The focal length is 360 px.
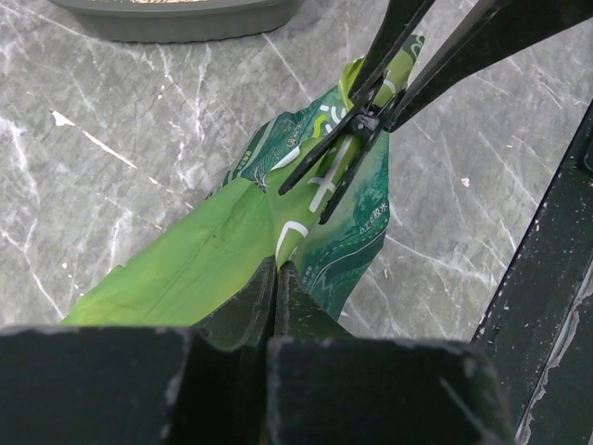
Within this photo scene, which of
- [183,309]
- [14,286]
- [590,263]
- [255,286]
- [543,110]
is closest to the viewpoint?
[255,286]

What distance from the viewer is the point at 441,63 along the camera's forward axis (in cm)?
10.8

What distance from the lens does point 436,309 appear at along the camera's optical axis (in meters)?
0.319

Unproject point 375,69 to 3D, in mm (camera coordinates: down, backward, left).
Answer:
(-54, -125, -28)

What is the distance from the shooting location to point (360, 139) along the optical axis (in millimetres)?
145

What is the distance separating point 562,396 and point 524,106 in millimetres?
281

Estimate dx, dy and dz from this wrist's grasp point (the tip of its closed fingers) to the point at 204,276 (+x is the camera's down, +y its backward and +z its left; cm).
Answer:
(0.8, -2.8, 3.9)

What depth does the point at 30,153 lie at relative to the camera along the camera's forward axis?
0.321m

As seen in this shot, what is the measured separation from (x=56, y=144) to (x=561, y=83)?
51.6cm

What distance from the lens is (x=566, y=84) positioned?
391 mm

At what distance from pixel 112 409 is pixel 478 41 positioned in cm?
11.4

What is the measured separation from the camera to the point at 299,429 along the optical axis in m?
0.029

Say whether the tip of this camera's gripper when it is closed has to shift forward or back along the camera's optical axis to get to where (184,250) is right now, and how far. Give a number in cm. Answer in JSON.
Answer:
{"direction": "forward", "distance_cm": 3.7}

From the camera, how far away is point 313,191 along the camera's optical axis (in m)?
0.145

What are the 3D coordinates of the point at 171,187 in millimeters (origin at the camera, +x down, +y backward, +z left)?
(-33, -324, 111)

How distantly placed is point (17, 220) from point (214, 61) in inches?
9.03

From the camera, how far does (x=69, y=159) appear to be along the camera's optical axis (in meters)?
0.323

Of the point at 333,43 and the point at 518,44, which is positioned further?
the point at 333,43

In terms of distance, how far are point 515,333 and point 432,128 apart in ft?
0.676

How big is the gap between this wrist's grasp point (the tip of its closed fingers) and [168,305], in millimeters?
64

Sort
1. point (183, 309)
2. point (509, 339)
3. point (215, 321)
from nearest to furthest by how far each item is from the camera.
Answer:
point (215, 321), point (183, 309), point (509, 339)

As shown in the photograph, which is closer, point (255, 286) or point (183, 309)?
point (255, 286)

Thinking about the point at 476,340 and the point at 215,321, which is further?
the point at 476,340

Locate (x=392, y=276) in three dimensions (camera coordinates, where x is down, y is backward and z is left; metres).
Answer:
(0.046, -0.322, -0.086)

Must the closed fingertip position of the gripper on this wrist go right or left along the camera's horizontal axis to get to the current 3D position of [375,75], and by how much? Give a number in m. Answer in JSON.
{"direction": "right", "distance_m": 0.034}

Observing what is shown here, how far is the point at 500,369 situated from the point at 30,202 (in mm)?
431

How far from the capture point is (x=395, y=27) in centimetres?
10.7
